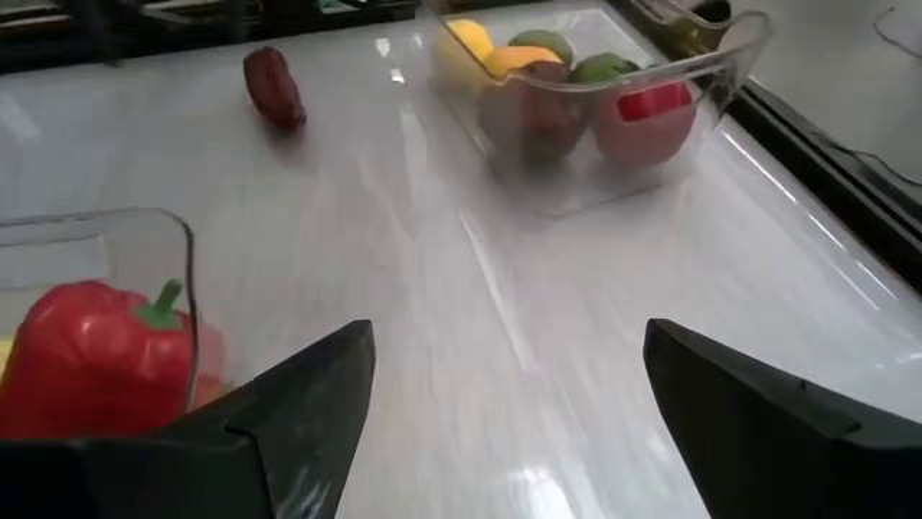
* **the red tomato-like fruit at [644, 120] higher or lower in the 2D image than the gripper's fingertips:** Higher
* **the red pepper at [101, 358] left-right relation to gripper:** Left
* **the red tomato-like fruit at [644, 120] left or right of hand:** Right
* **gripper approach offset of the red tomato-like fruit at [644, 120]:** 19.9 cm
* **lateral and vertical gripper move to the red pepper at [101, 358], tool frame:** Left 14.4 cm and down 3.7 cm
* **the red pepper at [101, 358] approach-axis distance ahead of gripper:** 5.1 cm
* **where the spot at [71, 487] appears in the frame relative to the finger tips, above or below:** Below
